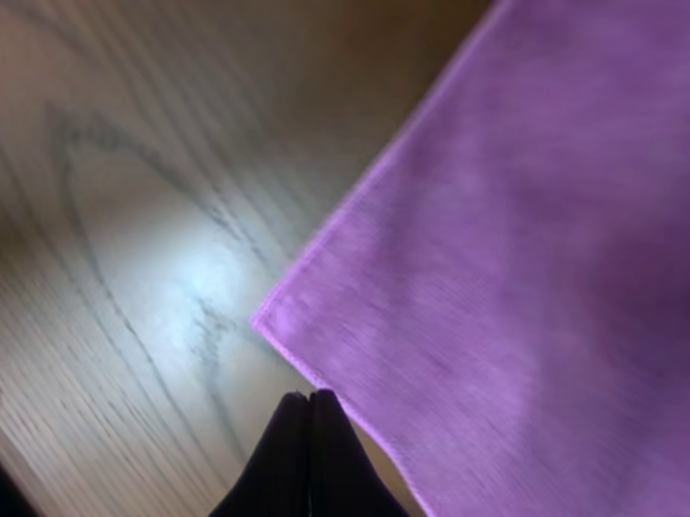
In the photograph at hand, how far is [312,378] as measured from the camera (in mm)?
200

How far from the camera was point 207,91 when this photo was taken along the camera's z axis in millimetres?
186

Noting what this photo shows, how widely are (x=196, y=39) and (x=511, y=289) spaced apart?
0.518 ft

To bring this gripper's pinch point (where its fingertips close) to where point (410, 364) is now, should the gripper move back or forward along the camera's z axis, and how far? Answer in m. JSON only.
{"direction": "forward", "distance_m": 0.098}

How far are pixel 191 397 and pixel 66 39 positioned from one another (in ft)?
0.559

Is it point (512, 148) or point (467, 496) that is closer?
point (512, 148)

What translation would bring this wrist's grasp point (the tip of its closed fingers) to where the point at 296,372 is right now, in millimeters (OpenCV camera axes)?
(-12, 15, 107)

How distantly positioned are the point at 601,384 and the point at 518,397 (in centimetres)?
2.9

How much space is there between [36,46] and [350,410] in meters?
0.212

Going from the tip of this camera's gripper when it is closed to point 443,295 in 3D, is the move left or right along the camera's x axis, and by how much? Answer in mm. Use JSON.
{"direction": "right", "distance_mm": 47}

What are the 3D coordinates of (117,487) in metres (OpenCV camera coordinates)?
(-0.118, 0.119, 0.230)

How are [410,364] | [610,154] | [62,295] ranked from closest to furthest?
[610,154] → [410,364] → [62,295]

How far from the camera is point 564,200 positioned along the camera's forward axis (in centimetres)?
17.3

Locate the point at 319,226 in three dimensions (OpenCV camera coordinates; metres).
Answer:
(-0.011, -0.013, 0.188)

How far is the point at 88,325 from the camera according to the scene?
0.216 metres

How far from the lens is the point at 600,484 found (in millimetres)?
188

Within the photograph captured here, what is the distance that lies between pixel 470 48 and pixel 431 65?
0.014m

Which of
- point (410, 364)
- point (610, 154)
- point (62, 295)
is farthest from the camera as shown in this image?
point (62, 295)

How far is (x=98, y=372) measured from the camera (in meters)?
0.220

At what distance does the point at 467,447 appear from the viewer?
194mm

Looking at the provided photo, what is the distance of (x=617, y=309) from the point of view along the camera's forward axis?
0.576ft

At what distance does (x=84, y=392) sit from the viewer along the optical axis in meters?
0.223

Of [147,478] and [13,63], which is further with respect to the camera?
[147,478]

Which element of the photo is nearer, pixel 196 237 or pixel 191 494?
pixel 196 237

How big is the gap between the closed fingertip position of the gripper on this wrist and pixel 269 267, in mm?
108

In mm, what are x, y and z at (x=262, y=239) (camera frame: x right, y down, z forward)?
(-35, -8, 193)

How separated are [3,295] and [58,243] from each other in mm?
47
